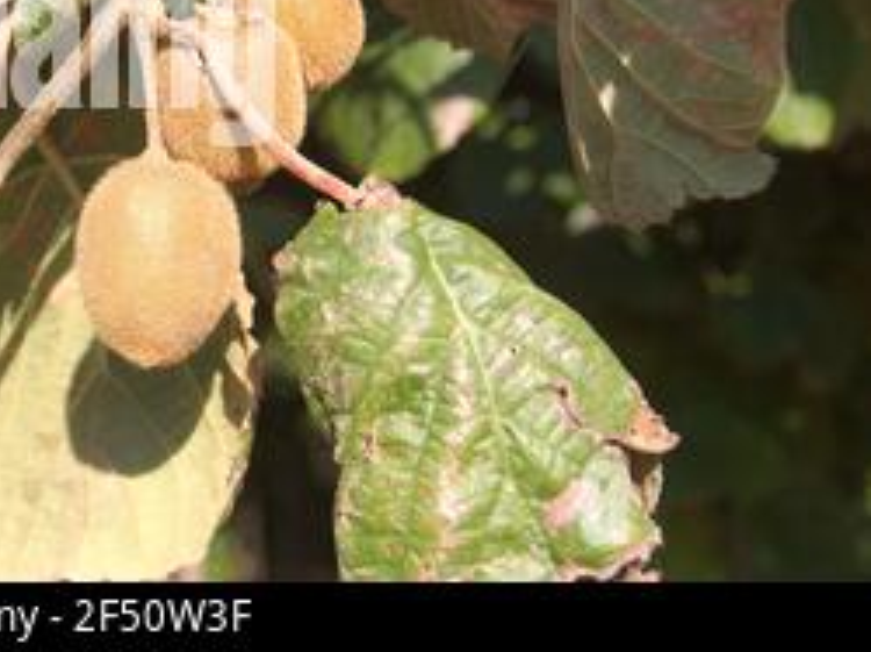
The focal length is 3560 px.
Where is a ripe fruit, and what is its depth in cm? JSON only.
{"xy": [158, 259], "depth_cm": 99.3}
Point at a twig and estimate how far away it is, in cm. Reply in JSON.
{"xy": [266, 123], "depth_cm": 100.7}
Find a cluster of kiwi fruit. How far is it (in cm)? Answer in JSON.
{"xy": [207, 151], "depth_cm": 102.5}
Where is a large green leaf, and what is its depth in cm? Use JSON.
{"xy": [54, 409], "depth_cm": 115.0}
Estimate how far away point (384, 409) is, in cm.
100.7
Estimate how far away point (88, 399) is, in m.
1.142
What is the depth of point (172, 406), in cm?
112.0
